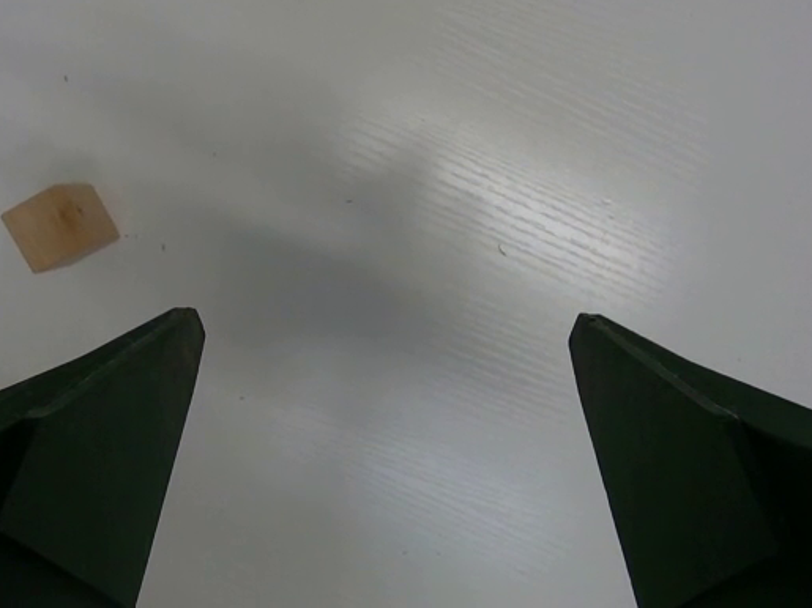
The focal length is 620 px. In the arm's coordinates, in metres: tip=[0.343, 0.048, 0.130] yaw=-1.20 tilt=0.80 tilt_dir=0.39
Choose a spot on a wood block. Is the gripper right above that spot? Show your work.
Wood block: at (63, 222)
Spot straight below the gripper: (391, 266)
Offset right in the image ≈ -0.139 m
Offset up in the image ≈ 0.023 m
Image right, in the arm's axes = (cos(yaw), sin(yaw)) = (cos(-1.20), sin(-1.20)) = (0.362, -0.932)
Image up, in the arm's axes = (-sin(yaw), cos(yaw)) = (0.932, 0.362)
Move = offset right * image right + offset up * image up = -0.139 * (0.362, -0.932) + 0.023 * (0.932, 0.362) = (-0.029, 0.138) m
Target = tip + move = (0.343, 0.048) + (-0.029, 0.138) = (0.314, 0.186) m
Length of the move = sqrt((-0.029)^2 + 0.138^2) = 0.141 m
Lined up (within 0.02 m)? 0.141 >= 0.02, so no
